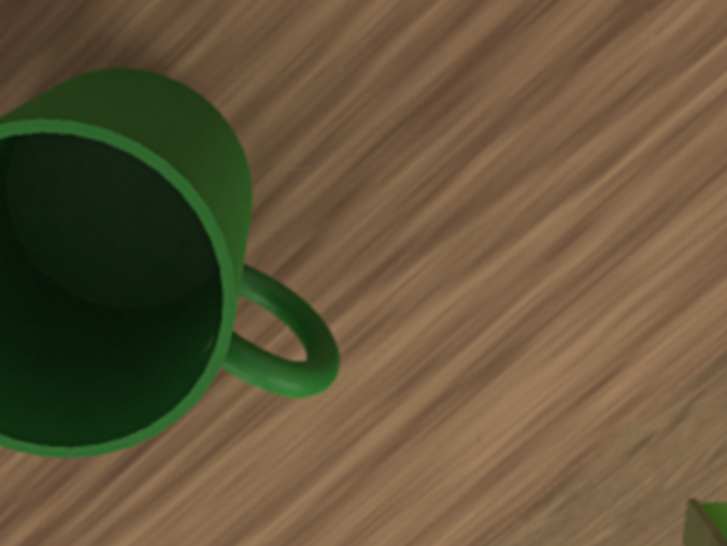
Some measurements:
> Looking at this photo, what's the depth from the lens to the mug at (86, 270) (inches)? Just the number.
13.5
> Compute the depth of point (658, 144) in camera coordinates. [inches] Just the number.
13.7
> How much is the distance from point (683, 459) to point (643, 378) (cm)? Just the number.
112.6
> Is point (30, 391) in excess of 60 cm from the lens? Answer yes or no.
no
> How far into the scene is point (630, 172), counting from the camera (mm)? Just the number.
351
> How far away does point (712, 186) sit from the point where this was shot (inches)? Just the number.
13.9
